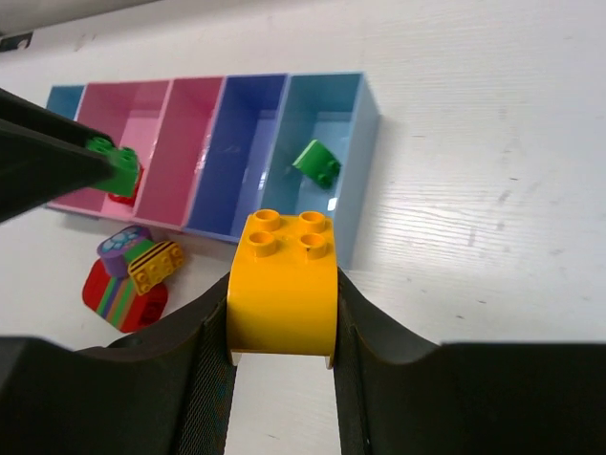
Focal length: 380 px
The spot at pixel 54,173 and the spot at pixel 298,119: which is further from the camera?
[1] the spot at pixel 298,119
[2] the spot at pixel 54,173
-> [1]
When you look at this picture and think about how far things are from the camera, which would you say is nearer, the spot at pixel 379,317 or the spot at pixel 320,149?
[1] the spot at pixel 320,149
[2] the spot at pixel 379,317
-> [2]
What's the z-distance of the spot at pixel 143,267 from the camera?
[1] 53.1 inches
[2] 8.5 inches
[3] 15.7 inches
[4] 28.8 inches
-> [3]
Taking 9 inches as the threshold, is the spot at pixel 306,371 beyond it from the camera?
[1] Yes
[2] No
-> [1]
